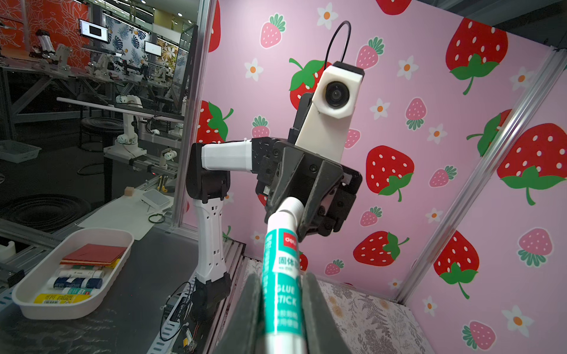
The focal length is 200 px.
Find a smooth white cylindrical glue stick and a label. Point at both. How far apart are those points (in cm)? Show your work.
Smooth white cylindrical glue stick: pixel (284, 331), depth ≈ 6.2 cm
Label: pixel (280, 277), depth ≈ 7.8 cm
Offset in the image plane ≈ 0.8 cm
Depth offset = 7.8 − 6.2 = 1.6 cm
Straight-line distance = √(offset in the image plane² + depth offset²) = √(0.8² + 1.6²) = 1.8 cm
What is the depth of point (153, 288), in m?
0.561
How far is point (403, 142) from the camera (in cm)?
67.0
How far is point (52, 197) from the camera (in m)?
0.891
